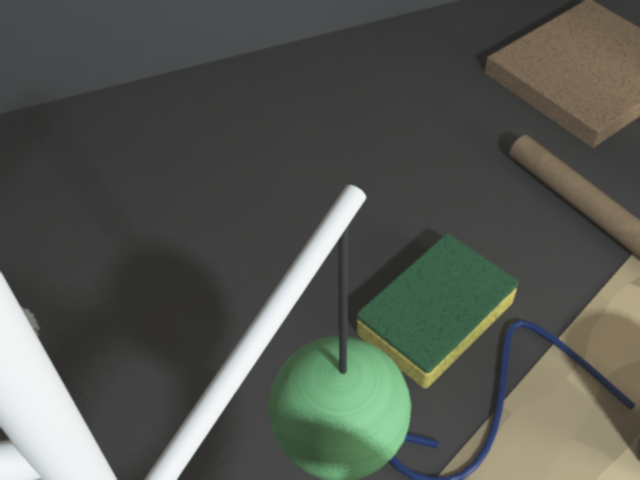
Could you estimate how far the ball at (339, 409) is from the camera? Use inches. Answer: approx. 13.7 inches
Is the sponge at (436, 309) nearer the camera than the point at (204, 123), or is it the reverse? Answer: the sponge at (436, 309)
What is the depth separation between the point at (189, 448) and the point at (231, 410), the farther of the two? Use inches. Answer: approx. 14.5 inches
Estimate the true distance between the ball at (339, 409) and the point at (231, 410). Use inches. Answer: approx. 10.8 inches
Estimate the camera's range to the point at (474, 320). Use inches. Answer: approx. 24.3 inches
